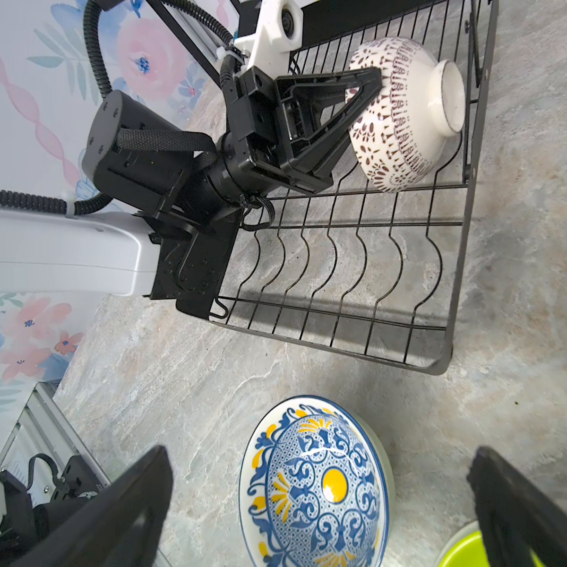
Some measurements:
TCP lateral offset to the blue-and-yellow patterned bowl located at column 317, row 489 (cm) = 0.7 left
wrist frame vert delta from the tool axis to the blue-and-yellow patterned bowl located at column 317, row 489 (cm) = 17.4 down
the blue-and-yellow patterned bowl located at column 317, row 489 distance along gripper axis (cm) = 10.3
